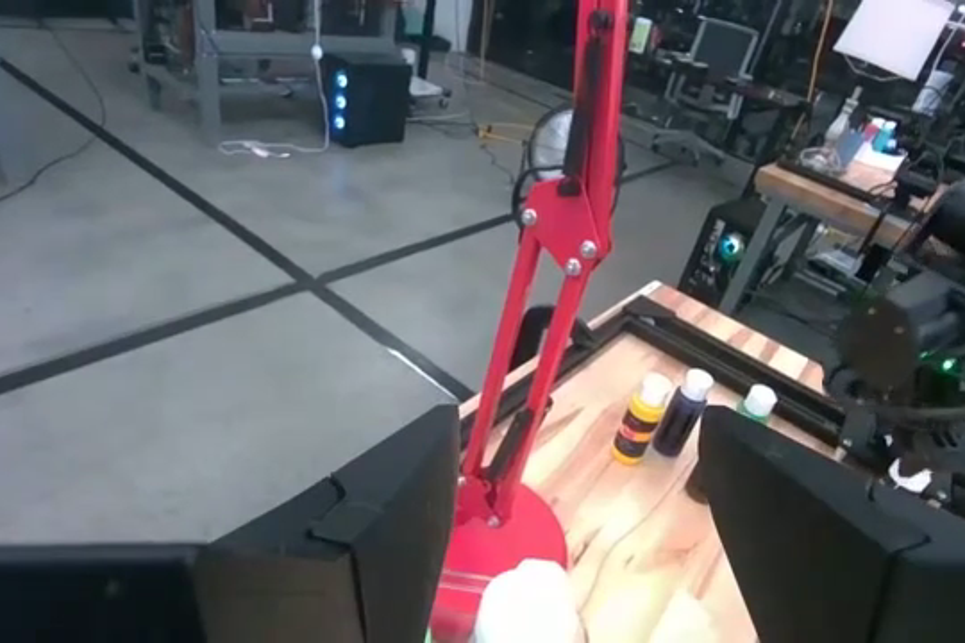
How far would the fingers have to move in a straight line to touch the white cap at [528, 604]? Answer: 19.6 centimeters
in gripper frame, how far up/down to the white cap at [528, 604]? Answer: 16.0 centimeters down
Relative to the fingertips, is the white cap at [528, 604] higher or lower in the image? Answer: lower
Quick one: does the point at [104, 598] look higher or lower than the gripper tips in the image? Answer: lower
